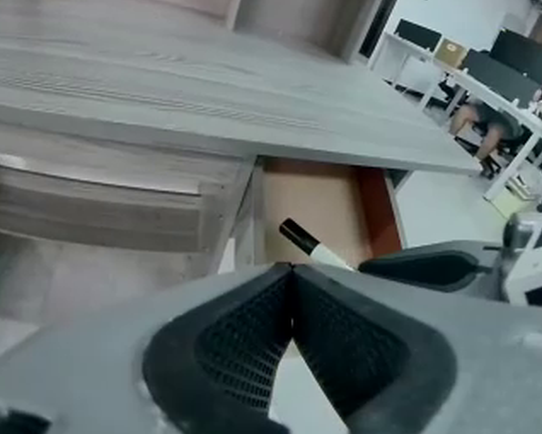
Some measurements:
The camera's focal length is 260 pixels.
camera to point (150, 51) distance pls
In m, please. about 0.215m
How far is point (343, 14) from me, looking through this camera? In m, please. about 0.431m
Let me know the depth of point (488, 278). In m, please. about 0.134m
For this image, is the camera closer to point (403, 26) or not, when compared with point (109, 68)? nope
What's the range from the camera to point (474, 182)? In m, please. about 1.895m
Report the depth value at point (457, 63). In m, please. about 1.741m
